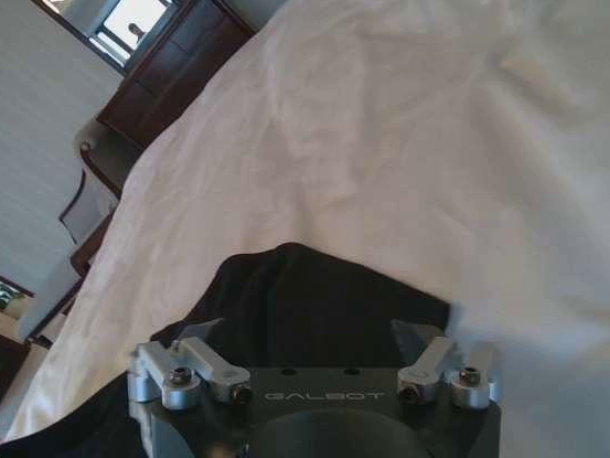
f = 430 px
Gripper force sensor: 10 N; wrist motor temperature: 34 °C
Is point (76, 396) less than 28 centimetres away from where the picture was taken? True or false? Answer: false
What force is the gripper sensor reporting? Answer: The gripper force sensor reports 10 N.
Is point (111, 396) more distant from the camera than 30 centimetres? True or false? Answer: true
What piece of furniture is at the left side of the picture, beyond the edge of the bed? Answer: An upholstered chair
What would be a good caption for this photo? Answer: A robot gripper reaches toward dark fabric lying on a bed with pale bedding.
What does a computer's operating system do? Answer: It manages the computer's hardware and lets other programs run on it.
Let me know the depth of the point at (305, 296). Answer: Depth: 30.6 centimetres.
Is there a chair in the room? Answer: Yes, there is.
